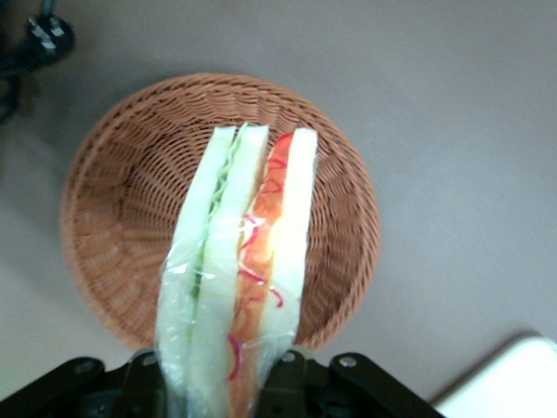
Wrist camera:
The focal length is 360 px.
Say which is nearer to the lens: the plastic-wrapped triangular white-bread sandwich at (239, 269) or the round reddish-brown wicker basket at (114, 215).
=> The plastic-wrapped triangular white-bread sandwich is in front.
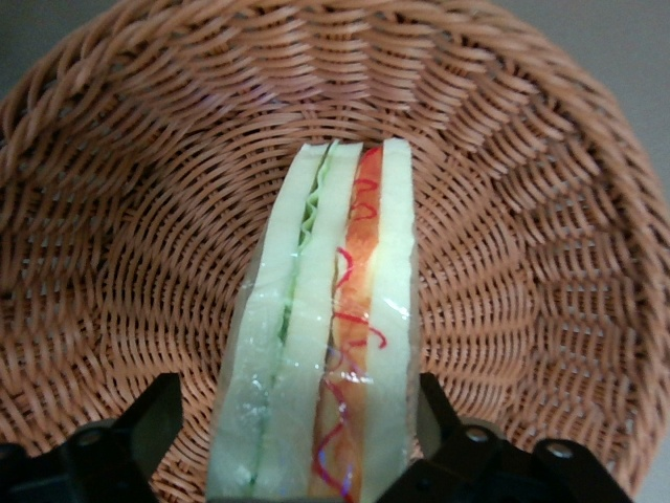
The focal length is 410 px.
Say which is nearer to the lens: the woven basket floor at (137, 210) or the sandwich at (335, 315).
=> The sandwich is in front.
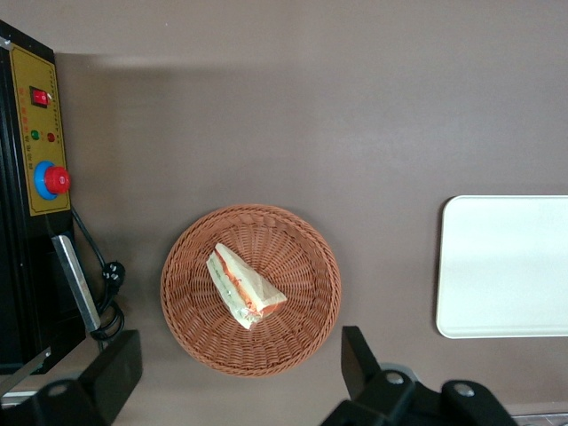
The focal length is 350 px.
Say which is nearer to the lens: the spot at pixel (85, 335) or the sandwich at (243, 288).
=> The sandwich at (243, 288) is in front.
